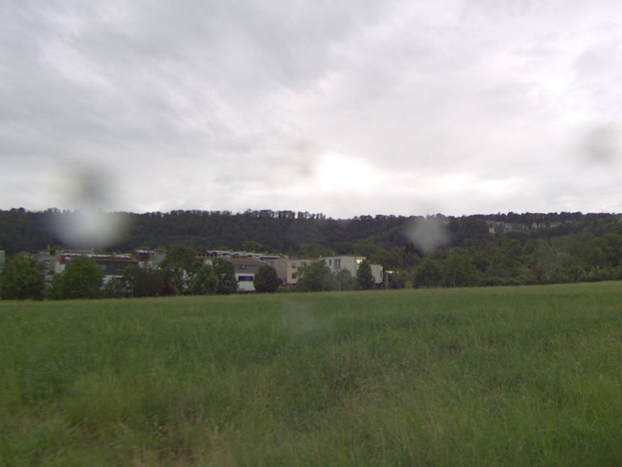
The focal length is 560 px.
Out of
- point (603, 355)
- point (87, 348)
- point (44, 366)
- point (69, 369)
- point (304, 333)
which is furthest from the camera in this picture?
point (304, 333)

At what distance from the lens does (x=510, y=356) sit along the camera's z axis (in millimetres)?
7068

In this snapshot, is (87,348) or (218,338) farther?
(218,338)

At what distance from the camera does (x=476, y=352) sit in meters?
7.64

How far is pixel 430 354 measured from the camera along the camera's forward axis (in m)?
7.61

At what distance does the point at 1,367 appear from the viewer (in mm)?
6131

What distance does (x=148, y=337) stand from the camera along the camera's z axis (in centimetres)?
908

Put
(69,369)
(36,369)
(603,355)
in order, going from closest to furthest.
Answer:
(36,369)
(69,369)
(603,355)

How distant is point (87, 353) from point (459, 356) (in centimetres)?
468

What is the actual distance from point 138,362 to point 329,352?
214 cm

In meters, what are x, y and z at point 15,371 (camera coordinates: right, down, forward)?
(-2.98, 1.36, 5.99)

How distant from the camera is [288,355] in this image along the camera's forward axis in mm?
7120

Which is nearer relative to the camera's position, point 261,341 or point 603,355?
point 603,355

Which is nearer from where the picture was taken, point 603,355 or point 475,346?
point 603,355

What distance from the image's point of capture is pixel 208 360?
24.0 feet

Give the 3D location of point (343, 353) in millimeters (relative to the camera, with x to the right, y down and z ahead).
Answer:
(427, 1485, 7122)

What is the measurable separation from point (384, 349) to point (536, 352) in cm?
218

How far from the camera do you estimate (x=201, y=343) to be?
800 centimetres

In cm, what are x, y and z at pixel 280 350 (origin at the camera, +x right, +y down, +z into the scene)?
(-43, 165, 818)

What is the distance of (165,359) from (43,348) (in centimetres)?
187

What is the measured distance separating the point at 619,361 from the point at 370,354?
3.21m

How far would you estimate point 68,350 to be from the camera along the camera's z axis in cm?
732

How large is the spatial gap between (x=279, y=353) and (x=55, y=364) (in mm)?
3012
